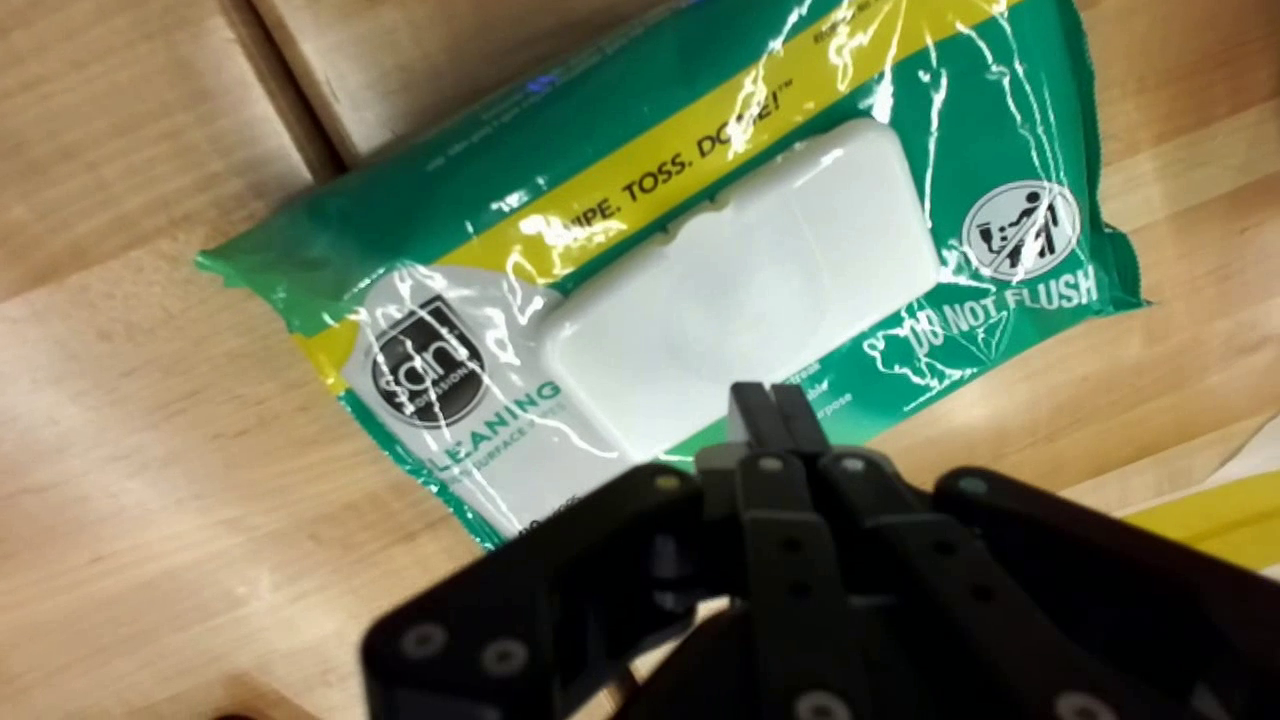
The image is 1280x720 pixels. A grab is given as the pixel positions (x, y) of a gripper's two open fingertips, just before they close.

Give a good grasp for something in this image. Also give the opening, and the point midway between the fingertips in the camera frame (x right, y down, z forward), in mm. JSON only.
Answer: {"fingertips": [[1045, 319], [1137, 270]], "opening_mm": 30, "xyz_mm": [135, -20, 221]}

